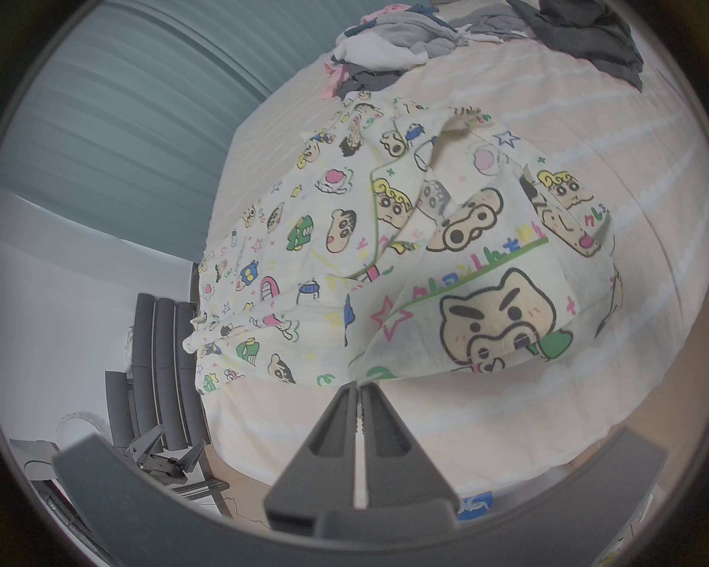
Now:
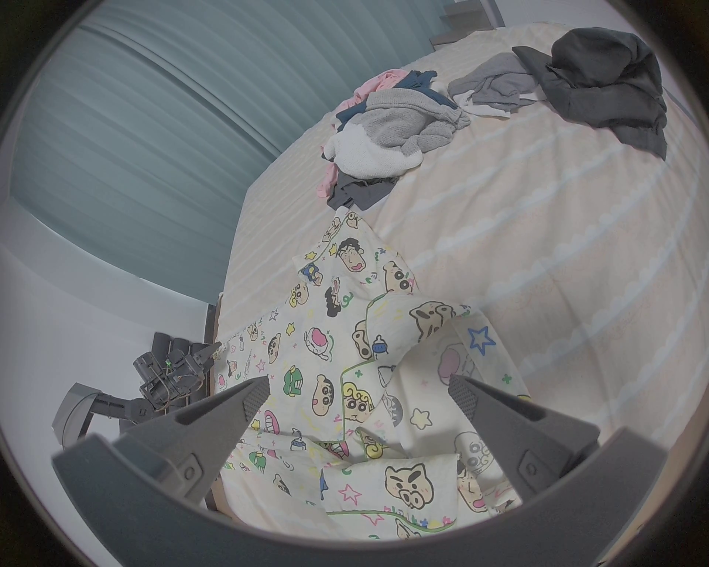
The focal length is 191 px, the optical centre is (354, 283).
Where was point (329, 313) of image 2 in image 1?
[346, 155]
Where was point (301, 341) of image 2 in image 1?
[311, 190]
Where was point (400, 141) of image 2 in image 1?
[408, 44]
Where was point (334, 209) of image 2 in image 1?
[342, 97]
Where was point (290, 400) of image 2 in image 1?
[296, 254]
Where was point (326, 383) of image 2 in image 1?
[344, 216]
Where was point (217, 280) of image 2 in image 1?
[202, 236]
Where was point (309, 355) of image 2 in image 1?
[322, 197]
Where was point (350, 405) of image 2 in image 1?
[384, 203]
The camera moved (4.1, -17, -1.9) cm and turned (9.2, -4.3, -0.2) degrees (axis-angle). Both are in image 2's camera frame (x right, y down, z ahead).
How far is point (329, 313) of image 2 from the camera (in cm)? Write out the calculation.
In image 1: (346, 155)
Lens distortion: too large to triangulate
Depth by eye ≈ 25.9 cm
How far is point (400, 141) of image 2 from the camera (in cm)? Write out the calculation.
In image 1: (408, 44)
Lens distortion: too large to triangulate
Depth by eye ≈ 27.3 cm
